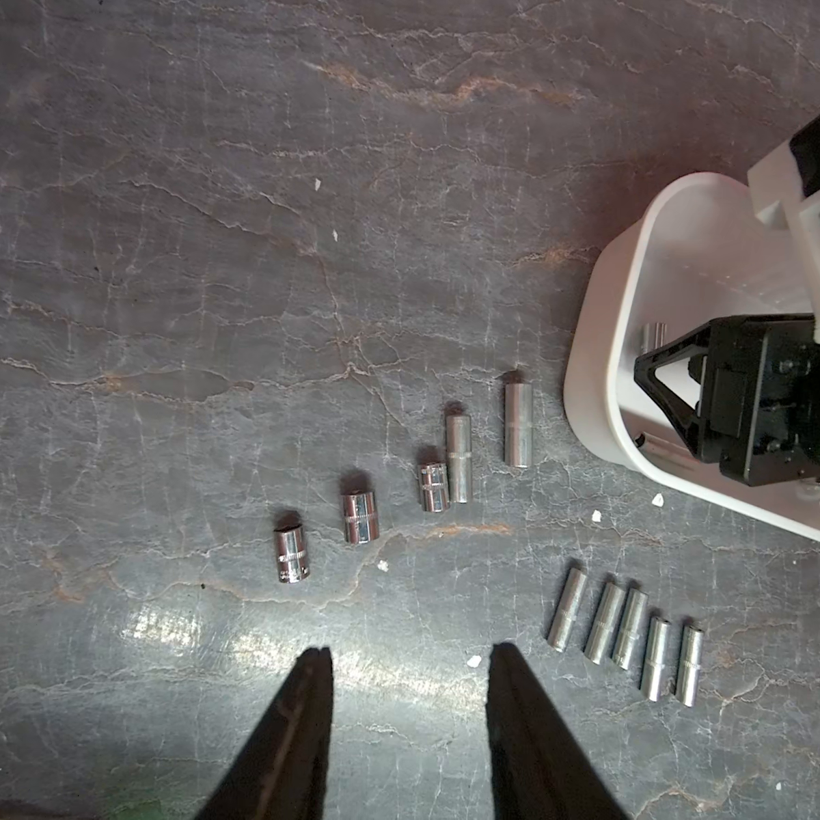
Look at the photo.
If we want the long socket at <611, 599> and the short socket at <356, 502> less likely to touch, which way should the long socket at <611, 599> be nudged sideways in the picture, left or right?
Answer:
Right.
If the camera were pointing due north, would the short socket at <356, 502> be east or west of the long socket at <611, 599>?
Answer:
West.
